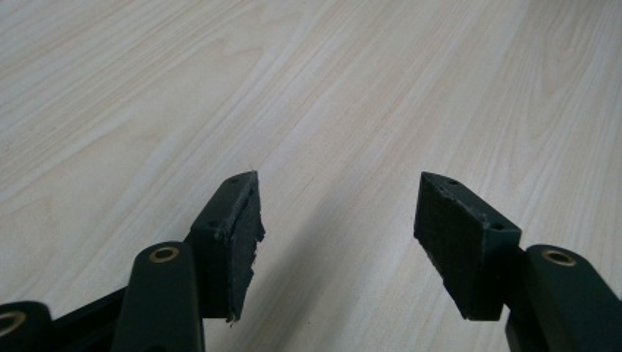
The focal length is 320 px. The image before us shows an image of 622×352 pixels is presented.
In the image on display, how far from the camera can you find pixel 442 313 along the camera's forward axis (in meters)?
0.144

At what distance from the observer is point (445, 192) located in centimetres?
8.8

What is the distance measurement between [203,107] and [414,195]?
12.2cm

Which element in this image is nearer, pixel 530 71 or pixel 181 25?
pixel 181 25

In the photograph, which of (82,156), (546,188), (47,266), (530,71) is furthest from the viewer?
(530,71)

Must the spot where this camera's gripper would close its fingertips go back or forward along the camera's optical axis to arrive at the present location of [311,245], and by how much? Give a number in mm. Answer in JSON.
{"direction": "forward", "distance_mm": 36}

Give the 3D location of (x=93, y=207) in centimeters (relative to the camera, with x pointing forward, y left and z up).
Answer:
(14.2, 9.7, -1.4)

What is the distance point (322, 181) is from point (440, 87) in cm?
10.4

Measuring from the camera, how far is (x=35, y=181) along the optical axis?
0.468ft

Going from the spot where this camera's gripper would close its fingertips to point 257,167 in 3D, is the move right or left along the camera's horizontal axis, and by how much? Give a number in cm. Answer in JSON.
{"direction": "left", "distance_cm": 3.7}

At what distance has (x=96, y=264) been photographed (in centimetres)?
13.2

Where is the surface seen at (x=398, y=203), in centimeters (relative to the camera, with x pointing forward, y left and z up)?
(16.4, -4.6, -1.4)

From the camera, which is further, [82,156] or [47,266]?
[82,156]

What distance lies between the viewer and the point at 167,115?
6.52 inches

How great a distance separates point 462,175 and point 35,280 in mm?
206

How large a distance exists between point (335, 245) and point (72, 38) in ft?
0.603

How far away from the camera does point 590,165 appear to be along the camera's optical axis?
0.193 m

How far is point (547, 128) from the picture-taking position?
0.200 metres

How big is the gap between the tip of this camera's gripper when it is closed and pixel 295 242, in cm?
4.6

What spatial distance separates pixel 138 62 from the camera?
6.94 inches

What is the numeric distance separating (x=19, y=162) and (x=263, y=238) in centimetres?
11.8

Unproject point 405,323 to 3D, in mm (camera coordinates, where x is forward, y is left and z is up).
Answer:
(140, -43, -66)

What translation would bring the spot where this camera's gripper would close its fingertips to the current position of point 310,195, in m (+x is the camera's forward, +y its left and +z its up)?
(0.046, 0.010, -0.004)

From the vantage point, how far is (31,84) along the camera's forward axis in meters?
0.162

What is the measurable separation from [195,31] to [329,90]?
0.291 feet

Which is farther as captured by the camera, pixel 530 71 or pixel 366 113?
pixel 530 71

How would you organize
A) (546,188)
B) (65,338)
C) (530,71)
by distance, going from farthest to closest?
(530,71)
(546,188)
(65,338)
